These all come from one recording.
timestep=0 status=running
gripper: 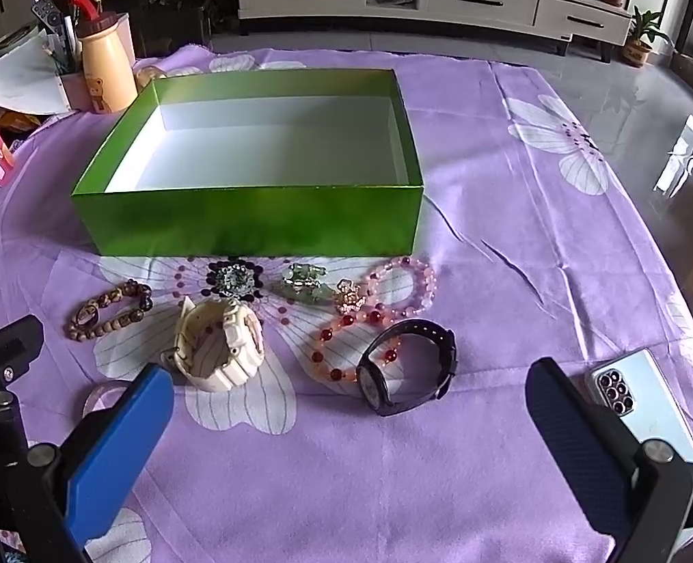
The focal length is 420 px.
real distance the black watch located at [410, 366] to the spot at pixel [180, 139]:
36.3 centimeters
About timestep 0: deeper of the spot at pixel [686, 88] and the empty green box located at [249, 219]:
the spot at pixel [686, 88]
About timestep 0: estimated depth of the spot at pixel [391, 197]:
28.9 centimeters
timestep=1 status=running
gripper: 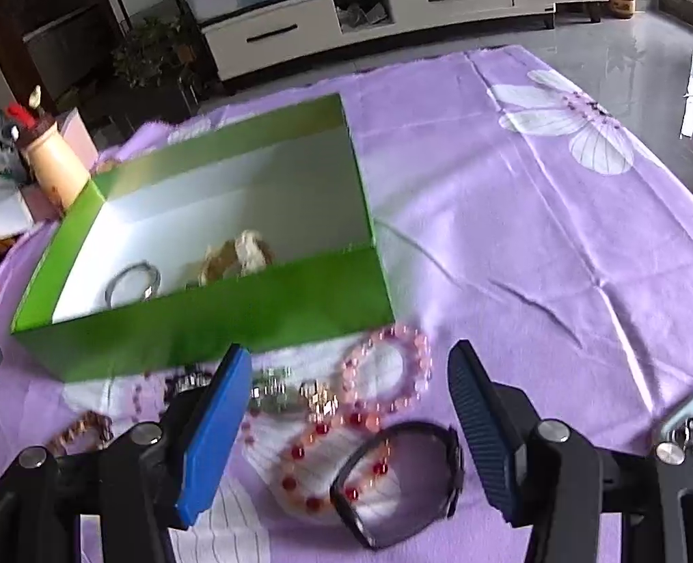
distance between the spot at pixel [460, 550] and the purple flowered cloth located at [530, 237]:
21.4 centimeters
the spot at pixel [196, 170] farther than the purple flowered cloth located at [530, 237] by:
10.3 centimeters
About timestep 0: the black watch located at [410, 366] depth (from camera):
28.3 centimeters
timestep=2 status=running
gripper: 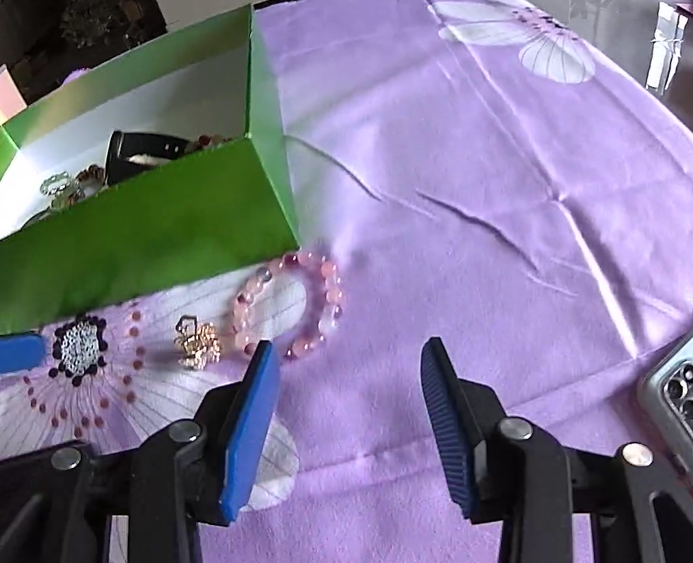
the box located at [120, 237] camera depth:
17.8 centimeters
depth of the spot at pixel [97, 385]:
19.1 centimeters
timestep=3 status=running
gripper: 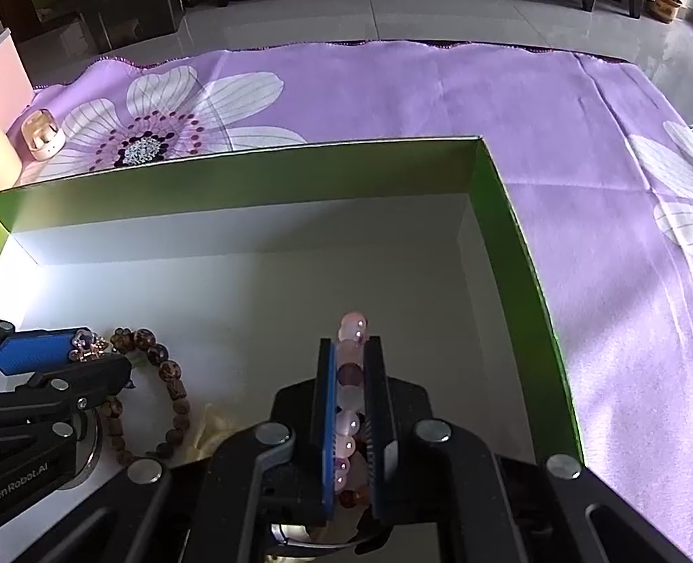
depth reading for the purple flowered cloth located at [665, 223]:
23.1 centimeters
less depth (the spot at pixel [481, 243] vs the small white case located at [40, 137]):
the spot at pixel [481, 243]
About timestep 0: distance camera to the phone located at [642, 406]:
24.6 centimeters
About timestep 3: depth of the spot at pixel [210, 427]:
17.4 centimeters
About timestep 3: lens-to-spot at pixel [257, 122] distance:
29.8 centimeters
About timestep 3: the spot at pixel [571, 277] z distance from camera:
21.5 centimeters
